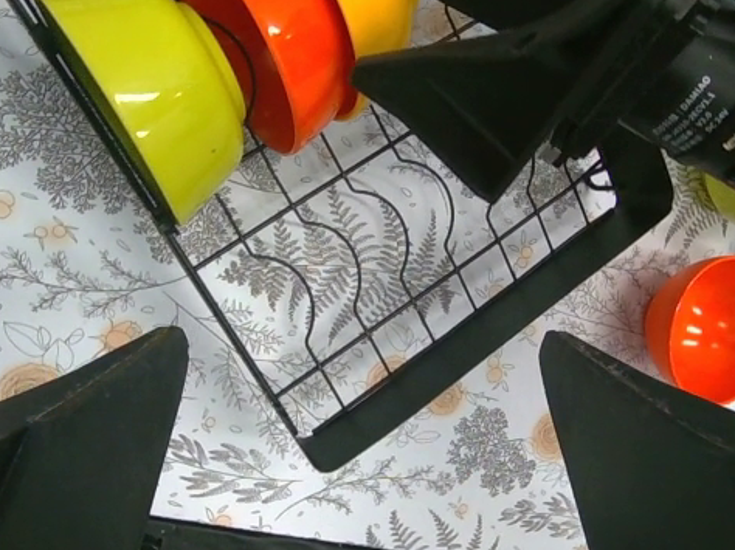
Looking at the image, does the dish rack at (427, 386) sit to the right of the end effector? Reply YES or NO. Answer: YES
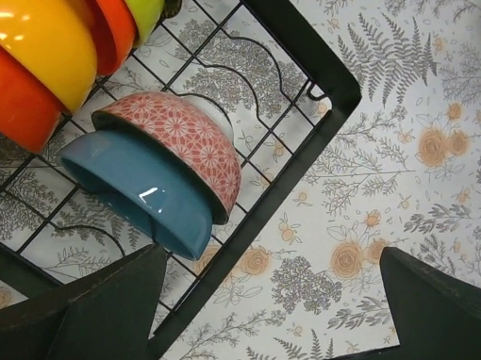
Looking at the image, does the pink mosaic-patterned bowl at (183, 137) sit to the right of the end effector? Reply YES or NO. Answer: NO
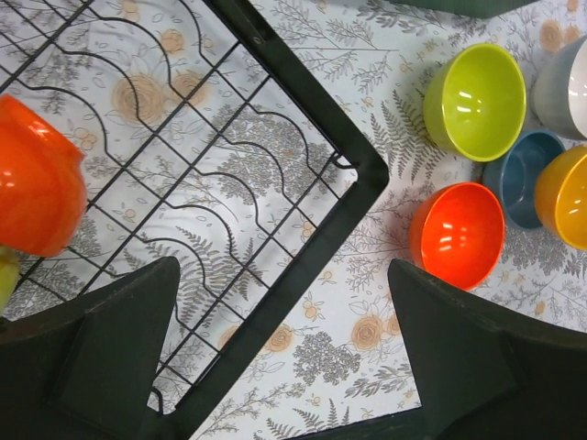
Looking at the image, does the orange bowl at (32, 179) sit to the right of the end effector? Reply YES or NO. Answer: NO
